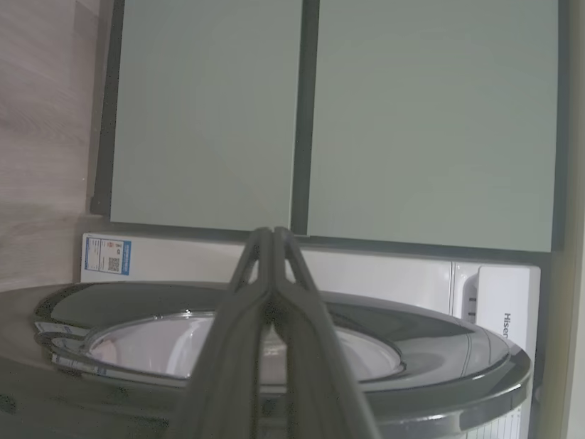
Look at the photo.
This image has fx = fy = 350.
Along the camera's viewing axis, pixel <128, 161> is 65 centimetres out.
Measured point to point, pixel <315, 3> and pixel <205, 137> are 29 centimetres apart.
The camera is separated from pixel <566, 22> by 51 centimetres.
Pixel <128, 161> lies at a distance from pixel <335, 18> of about 45 centimetres.
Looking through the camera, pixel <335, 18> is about 57 centimetres away.
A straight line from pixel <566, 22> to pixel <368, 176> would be 37 centimetres long.
